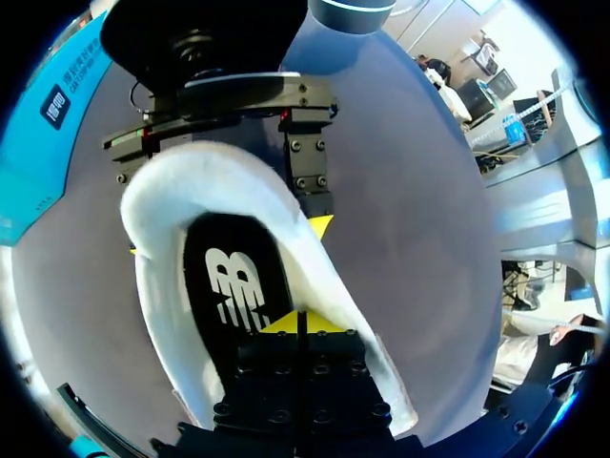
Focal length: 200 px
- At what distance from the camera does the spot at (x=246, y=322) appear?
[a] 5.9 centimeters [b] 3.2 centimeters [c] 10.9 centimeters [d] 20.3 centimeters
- c
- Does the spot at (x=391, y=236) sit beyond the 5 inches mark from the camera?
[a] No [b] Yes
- b
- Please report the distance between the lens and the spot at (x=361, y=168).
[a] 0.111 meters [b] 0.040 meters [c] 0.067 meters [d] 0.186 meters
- d
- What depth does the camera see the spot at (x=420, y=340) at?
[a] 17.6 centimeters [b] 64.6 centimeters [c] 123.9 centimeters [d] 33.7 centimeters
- a
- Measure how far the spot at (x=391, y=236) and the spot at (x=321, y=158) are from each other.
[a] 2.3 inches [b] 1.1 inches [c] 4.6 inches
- c
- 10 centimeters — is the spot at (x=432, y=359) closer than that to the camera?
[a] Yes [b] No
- b
